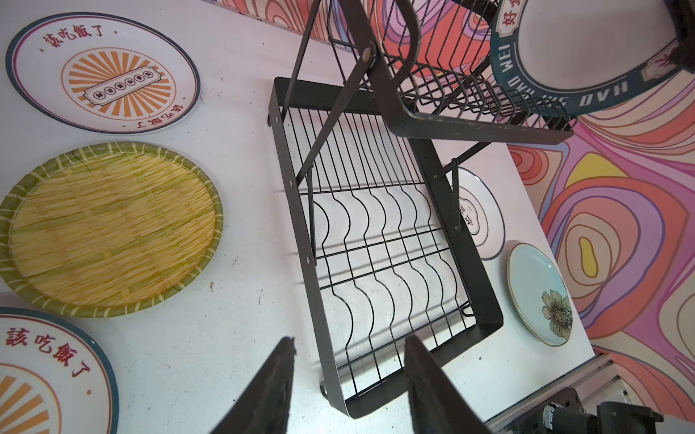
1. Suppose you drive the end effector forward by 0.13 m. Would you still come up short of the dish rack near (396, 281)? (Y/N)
Y.
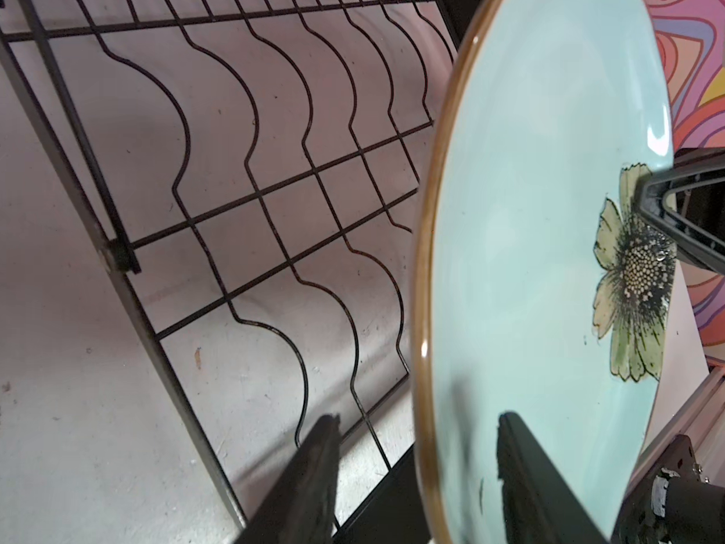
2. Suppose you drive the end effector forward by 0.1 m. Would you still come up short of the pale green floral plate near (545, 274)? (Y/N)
N.
